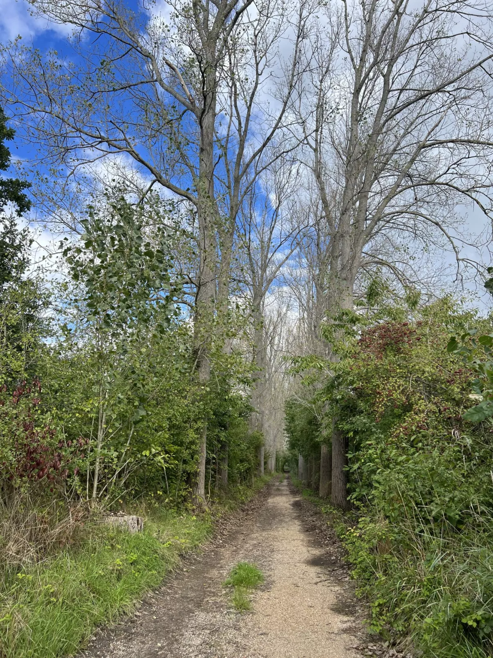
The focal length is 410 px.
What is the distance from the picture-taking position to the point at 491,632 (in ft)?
8.58

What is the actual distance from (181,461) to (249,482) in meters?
11.5

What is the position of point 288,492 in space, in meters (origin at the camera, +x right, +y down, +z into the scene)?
(2.34, 9.16, 22.81)

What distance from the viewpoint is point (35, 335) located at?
6457 millimetres

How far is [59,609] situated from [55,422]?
2.18 meters

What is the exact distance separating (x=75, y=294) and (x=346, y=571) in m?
5.59

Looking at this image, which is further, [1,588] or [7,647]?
[1,588]

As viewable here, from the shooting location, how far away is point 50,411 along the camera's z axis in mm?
5137

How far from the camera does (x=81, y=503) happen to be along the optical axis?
197 inches

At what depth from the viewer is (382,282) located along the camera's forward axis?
988 cm

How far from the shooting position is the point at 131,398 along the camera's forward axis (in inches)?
227

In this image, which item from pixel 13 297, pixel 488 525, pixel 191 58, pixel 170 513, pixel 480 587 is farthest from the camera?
pixel 191 58

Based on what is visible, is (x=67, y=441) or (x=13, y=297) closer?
(x=67, y=441)

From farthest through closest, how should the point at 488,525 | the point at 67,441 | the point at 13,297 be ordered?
the point at 13,297 > the point at 67,441 > the point at 488,525

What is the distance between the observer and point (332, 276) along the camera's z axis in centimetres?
1221

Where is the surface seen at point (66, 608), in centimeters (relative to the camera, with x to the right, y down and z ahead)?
(-154, 239, 347)

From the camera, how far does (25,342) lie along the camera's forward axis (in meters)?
5.80

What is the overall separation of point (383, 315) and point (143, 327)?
218 inches

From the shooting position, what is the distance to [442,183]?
11.2 meters

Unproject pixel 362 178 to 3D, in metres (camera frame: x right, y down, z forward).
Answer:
(3.55, -4.62, 12.45)

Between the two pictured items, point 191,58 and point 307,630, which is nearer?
point 307,630

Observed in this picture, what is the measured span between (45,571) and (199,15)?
10957 mm

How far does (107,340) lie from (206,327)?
2953 mm
